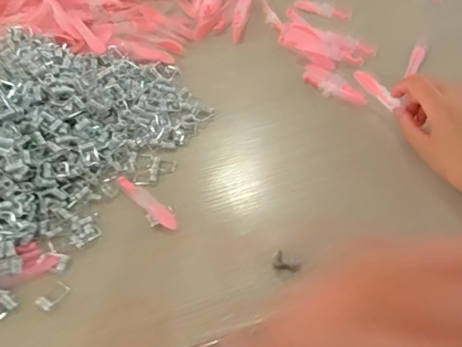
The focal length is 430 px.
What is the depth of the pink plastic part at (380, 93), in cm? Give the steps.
Opposite edges: (355, 71), (397, 108)
True size ≈ 5.8 cm
Size in the image = sqrt((397 - 355)^2 + (108 - 71)^2) = 56 px
Depth = focal length * true size / size in the image = 430 * 5.8 / 56 = 44.5 cm
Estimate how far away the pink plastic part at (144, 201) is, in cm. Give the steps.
Opposite edges: (125, 177), (173, 231)
True size ≈ 6.8 cm
Size in the image = sqrt((173 - 125)^2 + (231 - 177)^2) = 72 px
Depth = focal length * true size / size in the image = 430 * 6.8 / 72 = 40.6 cm
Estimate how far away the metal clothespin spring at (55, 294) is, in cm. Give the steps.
Opposite edges: (39, 309), (67, 284)
True size ≈ 3.0 cm
Size in the image = sqrt((67 - 39)^2 + (309 - 284)^2) = 38 px
Depth = focal length * true size / size in the image = 430 * 3.0 / 38 = 33.9 cm
